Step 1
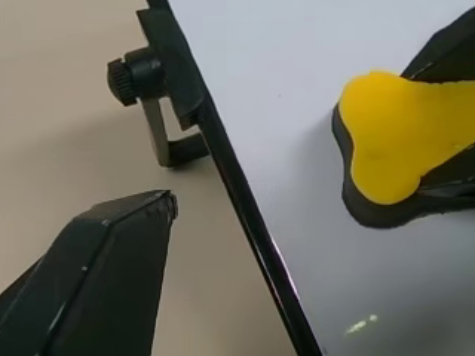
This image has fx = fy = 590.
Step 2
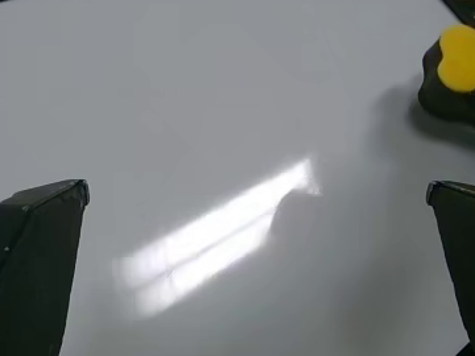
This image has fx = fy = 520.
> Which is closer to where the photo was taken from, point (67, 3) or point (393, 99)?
point (67, 3)
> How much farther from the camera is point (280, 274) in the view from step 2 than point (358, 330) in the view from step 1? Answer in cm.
4.4 cm
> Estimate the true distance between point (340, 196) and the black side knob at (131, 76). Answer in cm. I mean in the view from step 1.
around 5.9 cm
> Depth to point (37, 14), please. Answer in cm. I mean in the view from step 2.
around 18.3 cm
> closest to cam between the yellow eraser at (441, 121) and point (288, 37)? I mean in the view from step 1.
the yellow eraser at (441, 121)
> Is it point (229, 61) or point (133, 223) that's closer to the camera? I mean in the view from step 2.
point (133, 223)
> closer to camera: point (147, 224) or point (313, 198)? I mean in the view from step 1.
point (147, 224)
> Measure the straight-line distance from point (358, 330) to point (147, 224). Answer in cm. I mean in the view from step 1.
around 5.6 cm
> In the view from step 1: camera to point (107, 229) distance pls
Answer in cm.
around 7.9 cm
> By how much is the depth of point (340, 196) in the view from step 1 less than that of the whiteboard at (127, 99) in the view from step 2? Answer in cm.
4.5 cm
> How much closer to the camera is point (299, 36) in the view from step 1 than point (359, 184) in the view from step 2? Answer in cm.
4.7 cm
